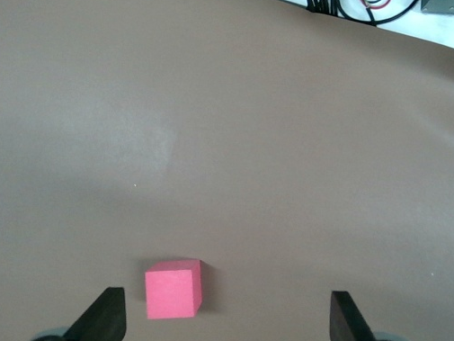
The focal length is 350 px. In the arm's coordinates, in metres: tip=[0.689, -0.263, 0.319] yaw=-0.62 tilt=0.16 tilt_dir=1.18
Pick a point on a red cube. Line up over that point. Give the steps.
Red cube: at (173, 288)
Going straight down, the gripper lands at: (252, 238)
Error right in the image ≈ -0.095 m
Error up in the image ≈ -0.054 m
Image right, in the arm's axes = (cos(yaw), sin(yaw)) = (cos(-0.62), sin(-0.62)) = (0.814, -0.581)
Image up, in the arm's axes = (-sin(yaw), cos(yaw)) = (0.581, 0.814)
Move = error right * image right + error up * image up = -0.095 * (0.814, -0.581) + (-0.054) * (0.581, 0.814) = (-0.109, 0.011) m
Target = tip + move = (0.689, -0.263) + (-0.109, 0.011) = (0.580, -0.252) m
Distance to move = sqrt((-0.109)^2 + 0.011^2) = 0.110 m
Lined up before the move (within 0.02 m)? 0.110 >= 0.02, so no
